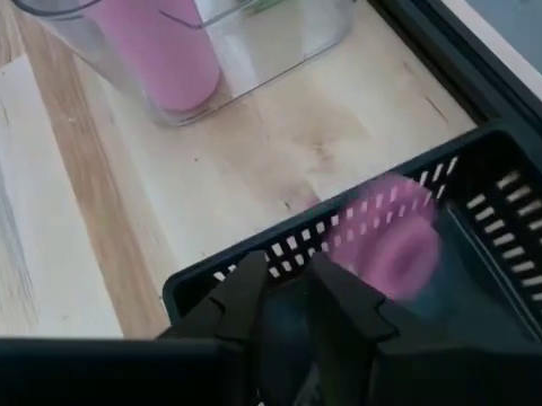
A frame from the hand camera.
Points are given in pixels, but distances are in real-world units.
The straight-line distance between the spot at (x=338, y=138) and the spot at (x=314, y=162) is 0.021 m.
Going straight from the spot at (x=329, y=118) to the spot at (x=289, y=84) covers 0.035 m.
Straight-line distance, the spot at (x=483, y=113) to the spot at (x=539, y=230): 0.074 m.
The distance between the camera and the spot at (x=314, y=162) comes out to 0.214 m.
